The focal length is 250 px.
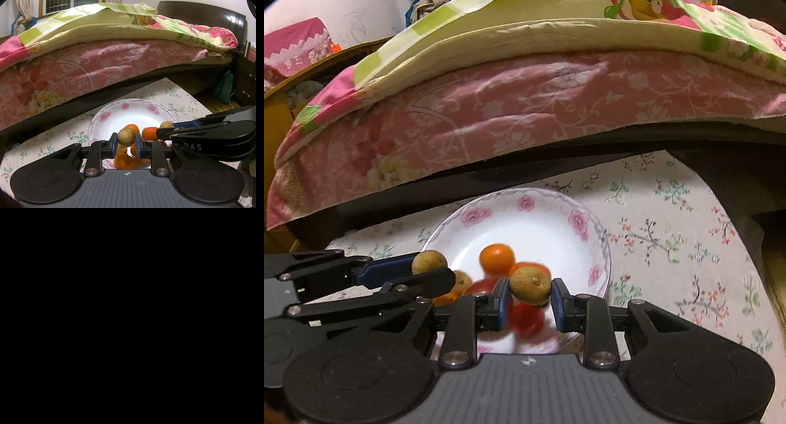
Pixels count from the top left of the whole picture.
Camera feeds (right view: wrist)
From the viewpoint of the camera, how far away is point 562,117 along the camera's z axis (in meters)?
0.25

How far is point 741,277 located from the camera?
0.556 feet

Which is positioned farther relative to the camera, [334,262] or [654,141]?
[654,141]

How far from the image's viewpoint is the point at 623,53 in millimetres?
221

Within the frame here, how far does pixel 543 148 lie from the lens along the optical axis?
0.28 metres

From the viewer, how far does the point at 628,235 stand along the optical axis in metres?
0.24

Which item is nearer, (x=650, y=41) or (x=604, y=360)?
(x=604, y=360)

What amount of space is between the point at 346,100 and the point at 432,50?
12.2 cm

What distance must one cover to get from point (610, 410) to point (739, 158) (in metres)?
0.40

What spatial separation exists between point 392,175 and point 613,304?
0.30 meters

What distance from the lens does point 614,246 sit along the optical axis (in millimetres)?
235

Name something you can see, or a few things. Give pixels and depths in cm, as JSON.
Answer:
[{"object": "floral tablecloth", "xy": [672, 227], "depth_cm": 23.1}]

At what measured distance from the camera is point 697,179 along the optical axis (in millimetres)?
261

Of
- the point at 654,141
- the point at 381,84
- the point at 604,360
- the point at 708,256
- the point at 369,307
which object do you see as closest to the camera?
the point at 604,360

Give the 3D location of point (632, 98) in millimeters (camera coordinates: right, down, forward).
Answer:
(115, -125, 235)

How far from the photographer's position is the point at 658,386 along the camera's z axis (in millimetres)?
38

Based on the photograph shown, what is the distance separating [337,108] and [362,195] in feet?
0.44

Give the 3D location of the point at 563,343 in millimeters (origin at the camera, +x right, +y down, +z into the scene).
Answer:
(26, 89, 153)
